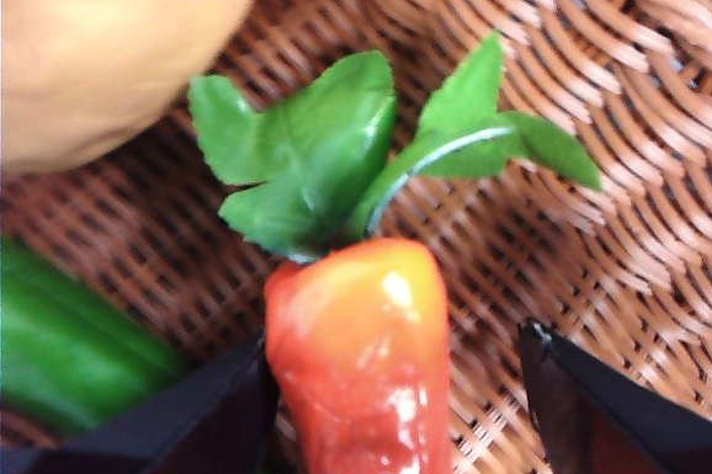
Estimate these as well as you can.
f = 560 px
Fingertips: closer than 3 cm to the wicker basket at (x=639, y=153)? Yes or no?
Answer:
no
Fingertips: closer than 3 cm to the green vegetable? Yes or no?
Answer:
no
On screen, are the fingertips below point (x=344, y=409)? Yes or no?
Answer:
no
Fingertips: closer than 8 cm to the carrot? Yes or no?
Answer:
yes
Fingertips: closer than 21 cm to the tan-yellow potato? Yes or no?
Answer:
yes
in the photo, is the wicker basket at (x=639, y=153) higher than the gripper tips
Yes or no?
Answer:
yes
